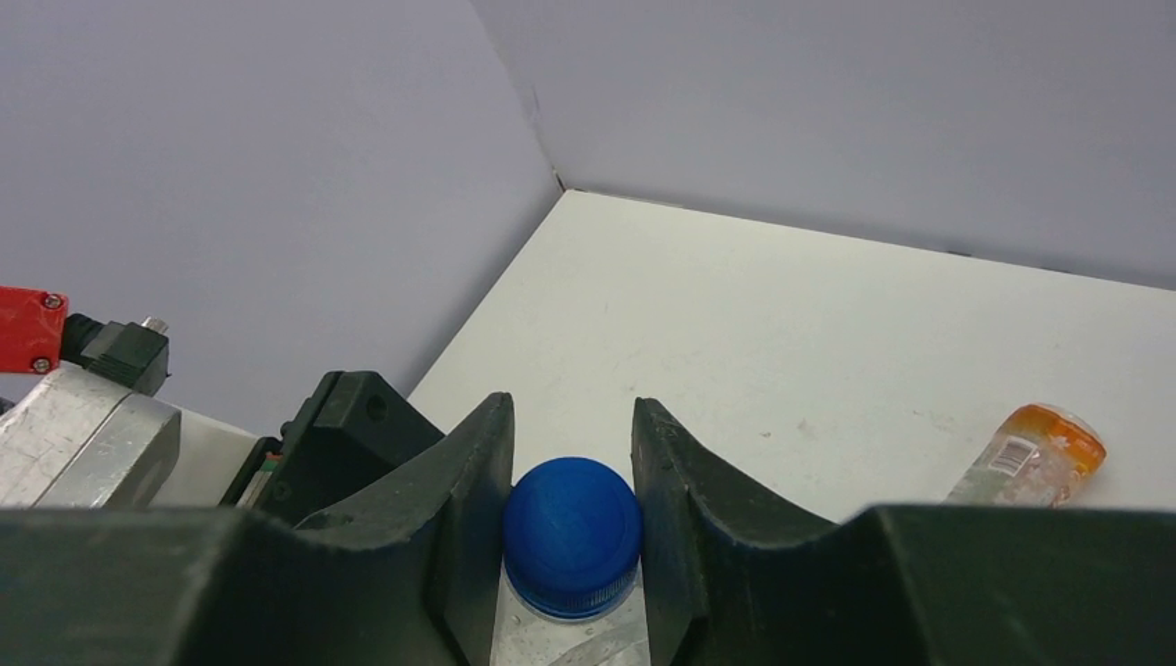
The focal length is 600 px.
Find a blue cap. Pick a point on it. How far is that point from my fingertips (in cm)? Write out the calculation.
Where the fingertips would meet: at (571, 406), depth: about 14.9 cm
Blue cap: at (573, 512), depth: about 12.6 cm
Ahead = object depth - fingertip depth = 12.6 - 14.9 = -2.3 cm
Right of the fingertips: about 0.1 cm
Down from the fingertips: about 2.0 cm
Distance = sqrt(ahead^2 + right^2 + down^2) = sqrt((-2.3)^2 + 0.1^2 + 2.0^2) = 3.0 cm
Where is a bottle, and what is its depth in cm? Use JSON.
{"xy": [1043, 457], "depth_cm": 45.7}
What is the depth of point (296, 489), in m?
0.167
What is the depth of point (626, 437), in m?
0.661
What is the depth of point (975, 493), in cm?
46.1
